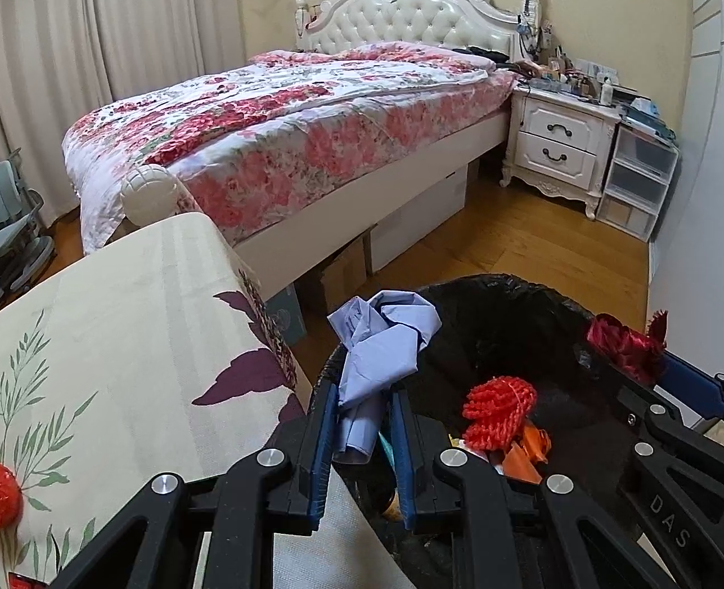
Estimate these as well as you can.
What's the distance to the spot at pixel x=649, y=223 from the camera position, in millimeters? 1241 millimeters
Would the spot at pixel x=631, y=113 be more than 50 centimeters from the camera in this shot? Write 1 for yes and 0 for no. 1
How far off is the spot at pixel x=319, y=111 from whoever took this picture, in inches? 26.9 inches
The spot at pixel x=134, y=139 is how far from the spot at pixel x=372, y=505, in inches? 31.3 inches
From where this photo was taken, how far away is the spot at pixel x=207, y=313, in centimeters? 19.9 centimeters
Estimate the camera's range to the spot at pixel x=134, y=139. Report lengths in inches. 23.0 inches
